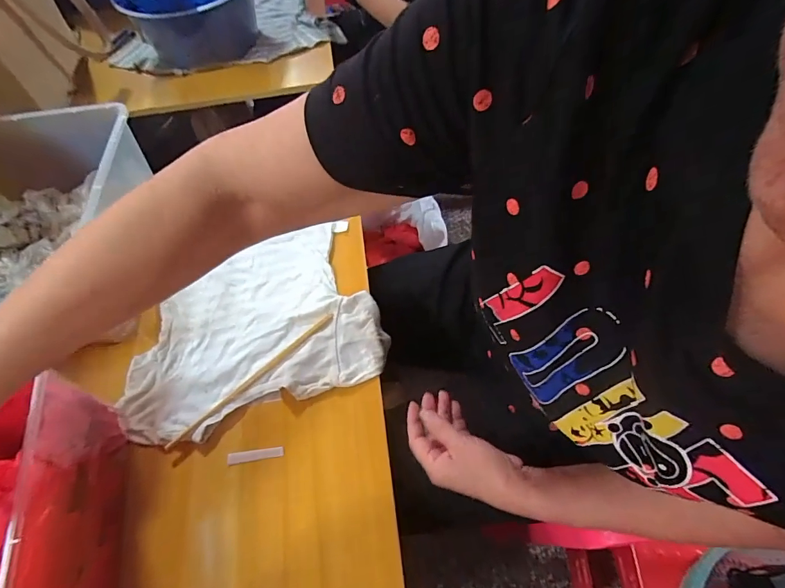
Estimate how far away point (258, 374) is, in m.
0.456
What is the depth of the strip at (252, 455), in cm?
42.6
